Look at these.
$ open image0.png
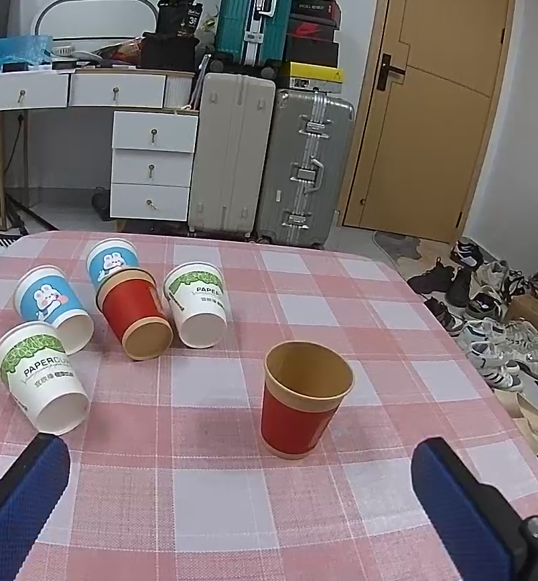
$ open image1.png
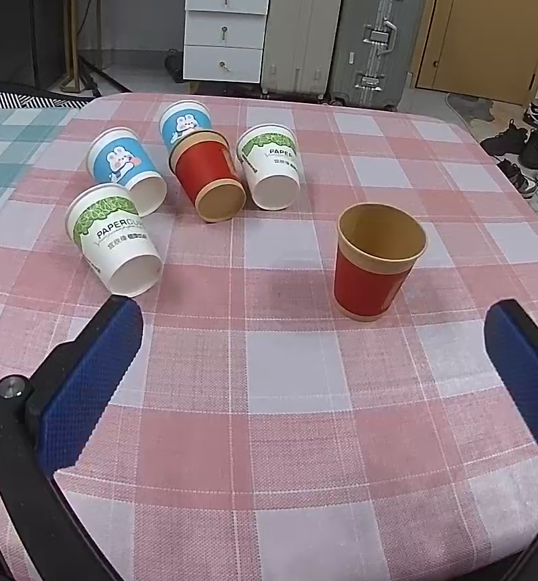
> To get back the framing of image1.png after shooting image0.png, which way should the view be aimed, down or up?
down
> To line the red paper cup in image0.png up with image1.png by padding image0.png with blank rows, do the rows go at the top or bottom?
bottom
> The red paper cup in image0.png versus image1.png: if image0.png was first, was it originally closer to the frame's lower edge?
yes
